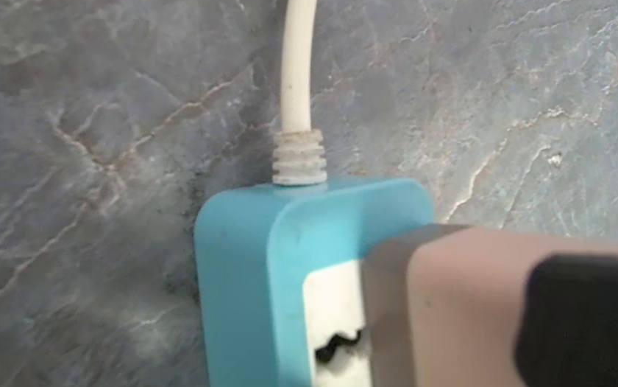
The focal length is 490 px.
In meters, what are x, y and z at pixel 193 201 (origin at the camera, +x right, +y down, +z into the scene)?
(-0.028, 0.002, 0.116)

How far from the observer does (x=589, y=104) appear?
0.782 ft

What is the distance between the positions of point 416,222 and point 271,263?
0.040 m

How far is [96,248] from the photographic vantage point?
102 mm

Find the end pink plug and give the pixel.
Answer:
(479,354)

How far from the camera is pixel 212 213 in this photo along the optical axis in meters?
0.109

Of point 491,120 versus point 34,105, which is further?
point 491,120

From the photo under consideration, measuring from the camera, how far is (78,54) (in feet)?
0.323

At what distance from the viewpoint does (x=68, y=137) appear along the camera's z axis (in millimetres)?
98

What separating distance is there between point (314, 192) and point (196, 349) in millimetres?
47

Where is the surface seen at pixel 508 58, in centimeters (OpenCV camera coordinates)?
(7.4, -4.8, 19.7)

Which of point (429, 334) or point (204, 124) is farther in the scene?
point (204, 124)

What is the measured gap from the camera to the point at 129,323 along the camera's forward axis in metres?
0.107

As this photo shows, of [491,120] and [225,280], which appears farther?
[491,120]

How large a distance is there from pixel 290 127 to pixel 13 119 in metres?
0.061

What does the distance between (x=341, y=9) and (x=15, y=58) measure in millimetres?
89

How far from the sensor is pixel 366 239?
0.107m

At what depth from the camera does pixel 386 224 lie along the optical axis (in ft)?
0.364
